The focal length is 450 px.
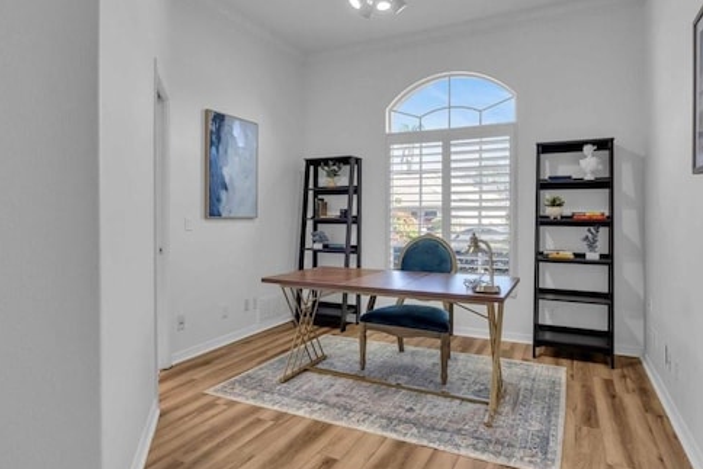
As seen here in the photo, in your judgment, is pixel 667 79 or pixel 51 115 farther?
pixel 667 79

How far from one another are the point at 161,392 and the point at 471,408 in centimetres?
197

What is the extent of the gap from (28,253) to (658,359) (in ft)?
11.5

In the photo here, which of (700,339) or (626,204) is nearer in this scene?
(700,339)

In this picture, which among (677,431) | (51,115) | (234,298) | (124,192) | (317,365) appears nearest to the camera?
(51,115)

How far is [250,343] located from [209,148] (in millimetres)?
1756

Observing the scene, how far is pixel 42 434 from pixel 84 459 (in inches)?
6.7

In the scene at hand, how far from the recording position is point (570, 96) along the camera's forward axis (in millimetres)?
3968

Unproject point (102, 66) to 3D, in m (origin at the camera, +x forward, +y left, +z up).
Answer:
(1.50, 0.83, 0.56)

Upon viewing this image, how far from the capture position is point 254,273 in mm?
4489

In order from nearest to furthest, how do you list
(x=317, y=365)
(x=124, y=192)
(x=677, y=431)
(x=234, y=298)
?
(x=124, y=192), (x=677, y=431), (x=317, y=365), (x=234, y=298)

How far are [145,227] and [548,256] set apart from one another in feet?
10.1

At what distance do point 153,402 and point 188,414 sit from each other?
0.68 feet

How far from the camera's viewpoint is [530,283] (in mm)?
4144

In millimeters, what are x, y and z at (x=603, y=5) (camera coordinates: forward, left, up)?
(3778, -2165, 1973)

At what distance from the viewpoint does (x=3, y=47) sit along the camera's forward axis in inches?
47.4

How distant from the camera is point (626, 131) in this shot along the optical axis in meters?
3.77

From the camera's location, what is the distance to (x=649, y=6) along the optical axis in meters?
3.37

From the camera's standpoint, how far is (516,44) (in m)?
4.16

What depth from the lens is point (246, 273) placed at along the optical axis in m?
4.38

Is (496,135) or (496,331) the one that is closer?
(496,331)

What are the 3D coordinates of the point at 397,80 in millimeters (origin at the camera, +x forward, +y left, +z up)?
(4705, -485, 1628)

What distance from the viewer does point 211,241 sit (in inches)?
156
